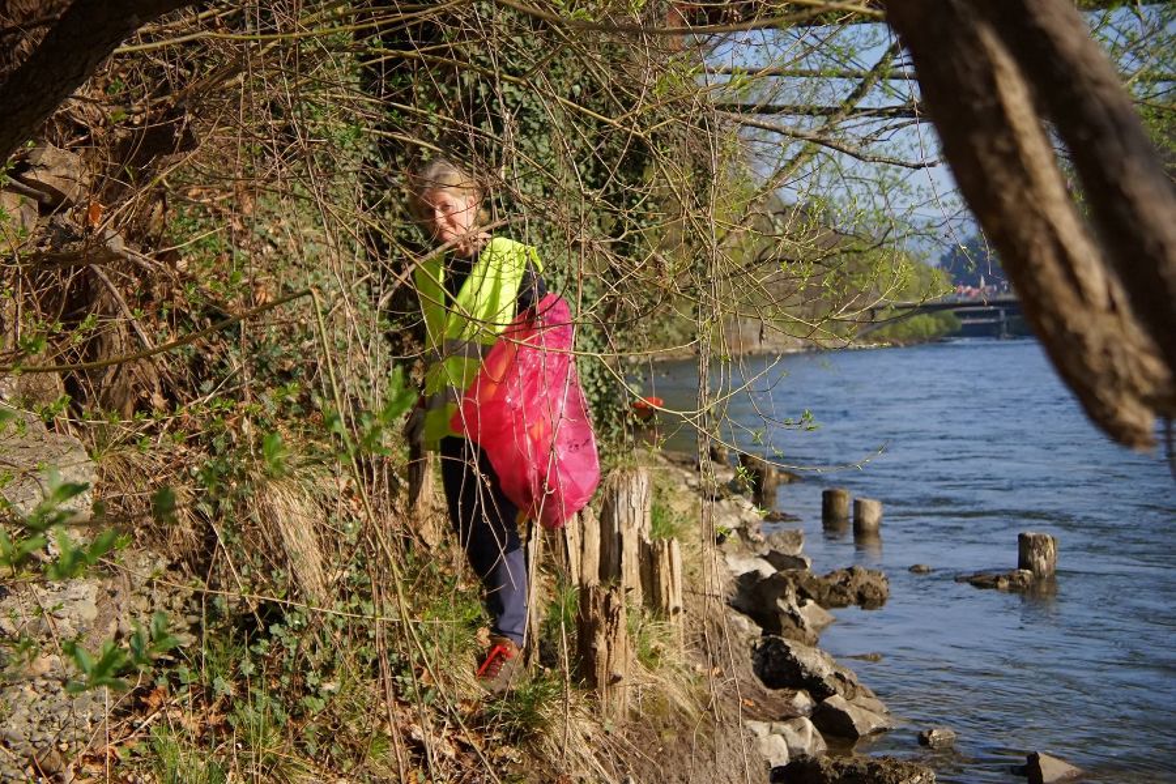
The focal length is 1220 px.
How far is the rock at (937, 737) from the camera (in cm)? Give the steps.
Edge pixels: (917, 739), (957, 735)
True size: about 25.8 cm
Size in pixels = sqrt((957 - 917)^2 + (739 - 735)^2) = 40 px
Distance from the camera = focal length * true size / size in pixels = 1220 * 25.8 / 40 = 786.9 cm
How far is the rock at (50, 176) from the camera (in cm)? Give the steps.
Edge pixels: (15, 178), (87, 178)
True size: about 29.7 cm
Size in pixels = 87 - 15 = 72 px
Distance from the camera = focal length * true size / size in pixels = 1220 * 29.7 / 72 = 503.2 cm
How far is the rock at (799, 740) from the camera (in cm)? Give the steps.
Edge pixels: (771, 724), (826, 748)
True size: about 36.9 cm
Size in pixels = sqrt((826 - 771)^2 + (748 - 724)^2) = 60 px
Distance from the camera = focal length * true size / size in pixels = 1220 * 36.9 / 60 = 750.3 cm
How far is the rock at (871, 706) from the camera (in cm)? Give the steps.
Edge pixels: (847, 699), (889, 715)
True size: about 30.9 cm
Size in pixels = sqrt((889 - 847)^2 + (715 - 699)^2) = 45 px
Distance from the camera = focal length * true size / size in pixels = 1220 * 30.9 / 45 = 837.7 cm
